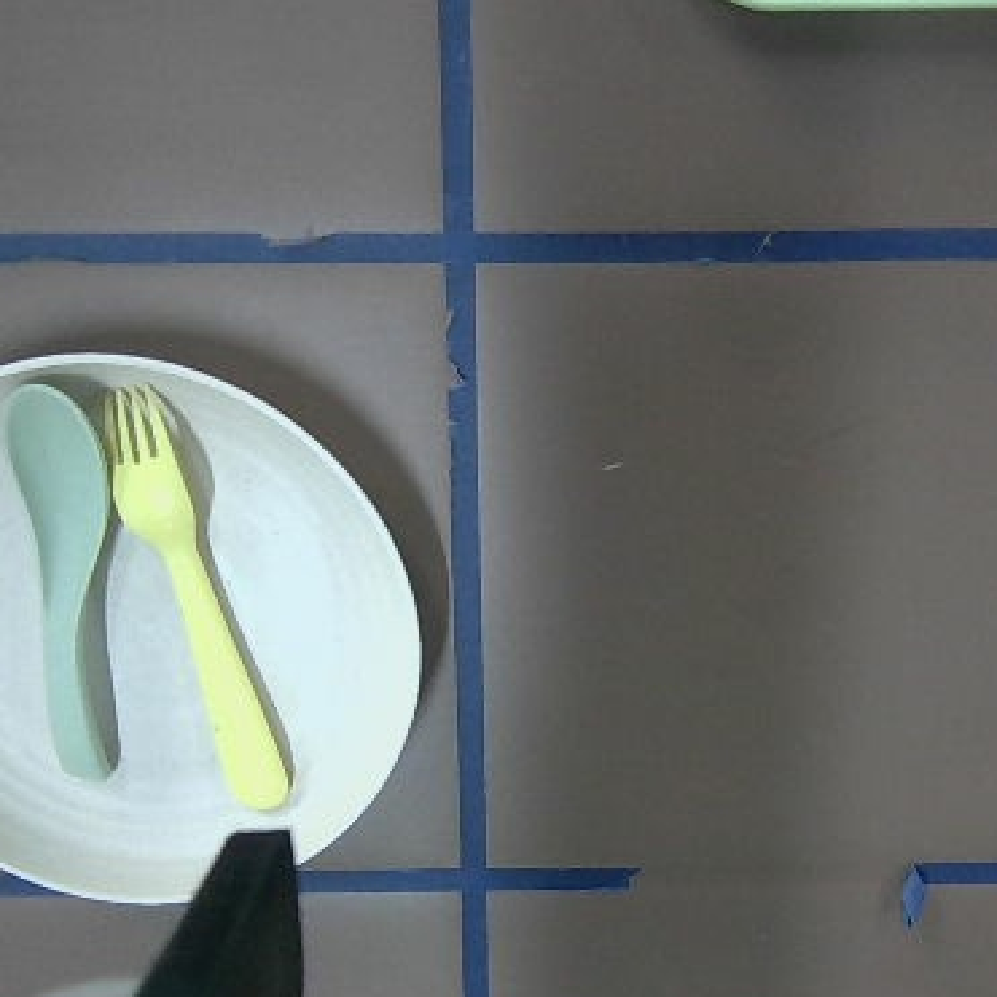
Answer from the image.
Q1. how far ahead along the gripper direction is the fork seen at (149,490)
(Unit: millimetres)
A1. 253

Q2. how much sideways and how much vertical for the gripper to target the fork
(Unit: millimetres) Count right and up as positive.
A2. (-158, +6)

